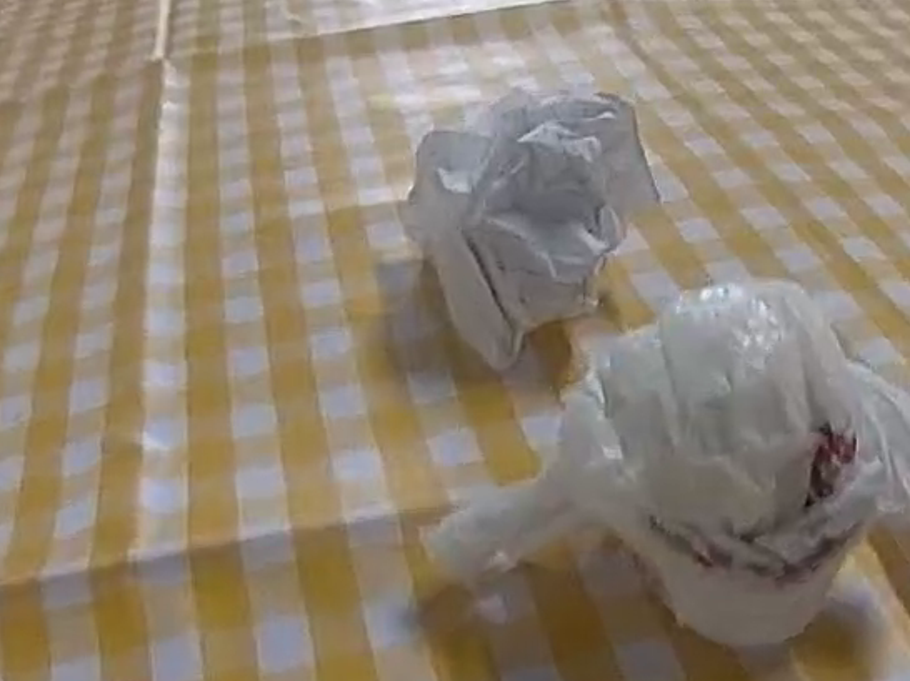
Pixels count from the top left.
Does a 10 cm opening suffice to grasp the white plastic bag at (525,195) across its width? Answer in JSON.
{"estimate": true}
